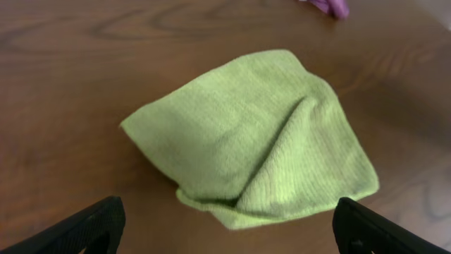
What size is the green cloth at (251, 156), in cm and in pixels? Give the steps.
Physical size ~ 22.9 cm
Edges: (209, 72), (284, 220)
Size in pixels = sqrt((284 - 209)**2 + (220 - 72)**2) = 166 px
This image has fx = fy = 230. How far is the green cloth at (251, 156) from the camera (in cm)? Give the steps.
Depth = focal length * physical size / size in pixels = 230 * 22.9 / 166 = 31.7 cm
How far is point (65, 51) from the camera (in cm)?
31.0
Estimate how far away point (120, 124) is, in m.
0.278
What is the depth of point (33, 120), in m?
0.256
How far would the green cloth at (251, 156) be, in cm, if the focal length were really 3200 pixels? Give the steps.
Depth = focal length * physical size / size in pixels = 3200 * 22.9 / 166 = 441.4 cm
